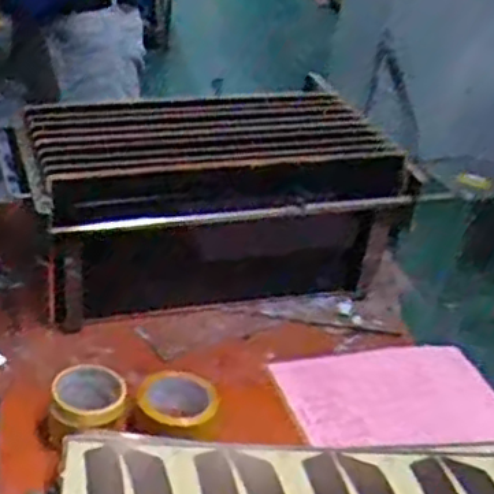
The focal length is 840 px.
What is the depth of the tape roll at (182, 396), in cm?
103.3
